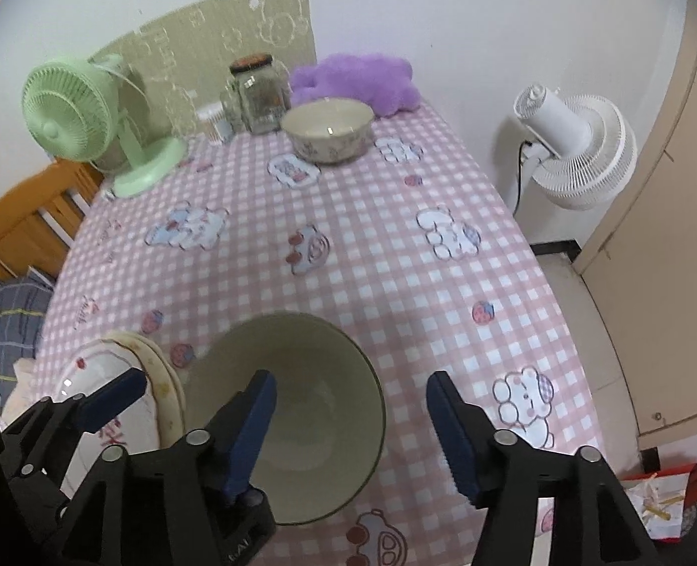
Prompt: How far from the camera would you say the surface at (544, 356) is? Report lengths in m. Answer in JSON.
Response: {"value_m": 0.246}

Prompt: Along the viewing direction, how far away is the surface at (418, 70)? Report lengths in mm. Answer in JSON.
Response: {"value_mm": 513}

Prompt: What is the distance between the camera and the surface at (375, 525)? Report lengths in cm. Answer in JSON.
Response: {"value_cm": 18.3}

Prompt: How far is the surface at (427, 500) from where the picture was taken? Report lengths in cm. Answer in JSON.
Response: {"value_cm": 19.1}

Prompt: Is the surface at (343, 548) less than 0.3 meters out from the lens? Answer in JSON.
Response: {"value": true}

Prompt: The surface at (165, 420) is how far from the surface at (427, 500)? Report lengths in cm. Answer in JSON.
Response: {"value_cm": 21.7}

